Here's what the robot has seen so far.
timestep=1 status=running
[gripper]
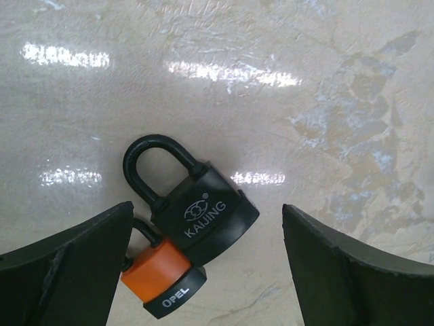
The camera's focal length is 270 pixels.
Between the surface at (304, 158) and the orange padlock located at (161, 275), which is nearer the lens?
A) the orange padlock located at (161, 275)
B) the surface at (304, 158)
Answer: A
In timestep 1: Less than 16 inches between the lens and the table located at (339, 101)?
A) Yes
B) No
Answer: A
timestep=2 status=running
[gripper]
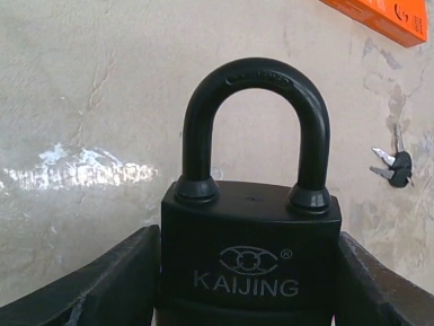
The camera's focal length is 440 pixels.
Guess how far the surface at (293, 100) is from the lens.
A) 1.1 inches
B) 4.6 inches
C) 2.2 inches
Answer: B
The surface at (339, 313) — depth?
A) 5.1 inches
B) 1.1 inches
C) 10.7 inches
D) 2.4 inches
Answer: A
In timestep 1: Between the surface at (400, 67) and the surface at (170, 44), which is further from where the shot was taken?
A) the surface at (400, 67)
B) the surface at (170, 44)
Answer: A
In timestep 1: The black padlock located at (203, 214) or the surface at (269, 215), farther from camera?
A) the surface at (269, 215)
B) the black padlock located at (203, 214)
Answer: A
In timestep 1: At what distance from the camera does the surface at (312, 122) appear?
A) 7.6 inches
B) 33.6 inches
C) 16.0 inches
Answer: A
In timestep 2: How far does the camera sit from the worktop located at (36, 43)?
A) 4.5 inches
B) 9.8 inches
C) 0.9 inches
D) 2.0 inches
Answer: B
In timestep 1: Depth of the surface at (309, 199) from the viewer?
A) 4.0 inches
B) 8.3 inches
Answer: B
